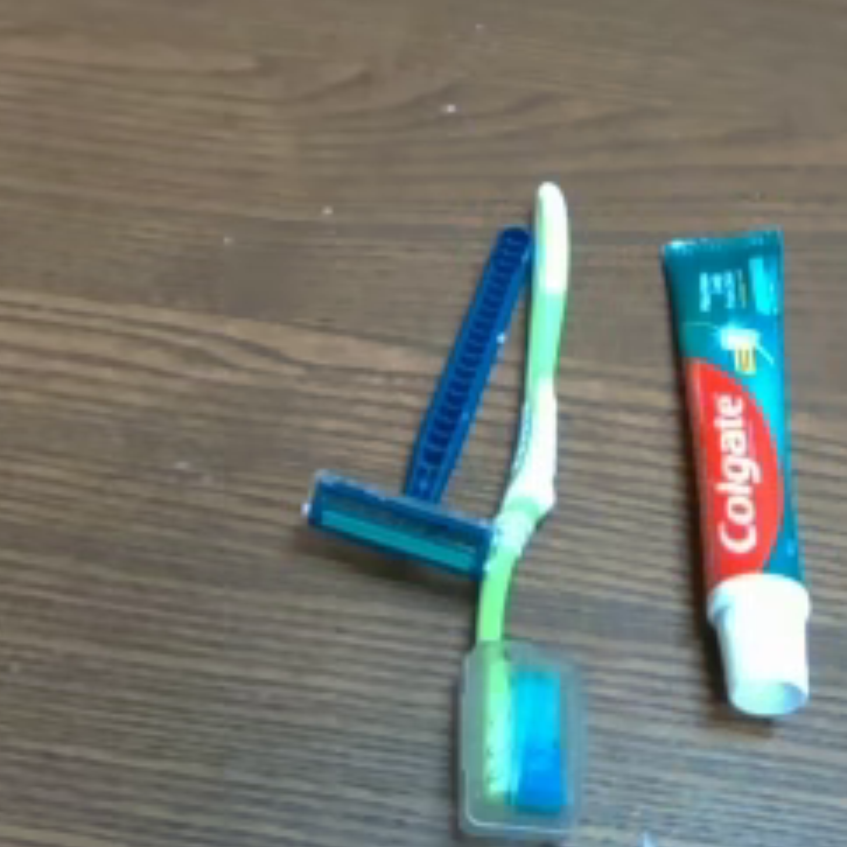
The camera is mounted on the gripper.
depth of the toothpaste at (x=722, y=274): 315 millimetres
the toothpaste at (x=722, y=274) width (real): 22 millimetres
